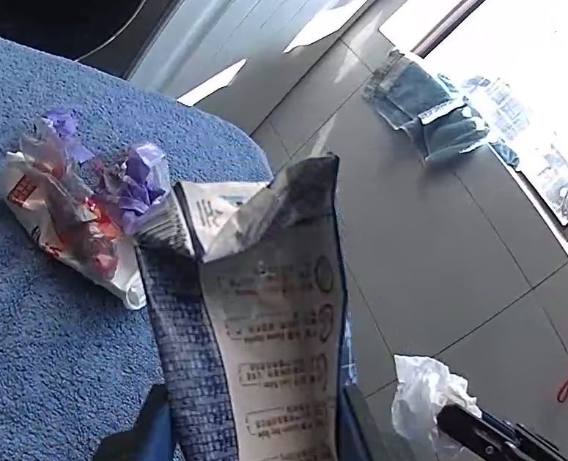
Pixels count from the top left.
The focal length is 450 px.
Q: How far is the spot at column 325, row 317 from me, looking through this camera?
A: The depth is 12.6 cm.
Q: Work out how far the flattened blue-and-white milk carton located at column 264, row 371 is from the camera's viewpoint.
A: Maybe 12.3 cm.
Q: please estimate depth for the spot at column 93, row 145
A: About 37.7 cm from the camera.
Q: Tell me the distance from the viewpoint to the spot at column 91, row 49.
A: 80.9 cm.
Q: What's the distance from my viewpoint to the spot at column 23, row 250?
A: It's 26.3 cm away.
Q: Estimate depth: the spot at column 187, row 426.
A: That's 10.8 cm.
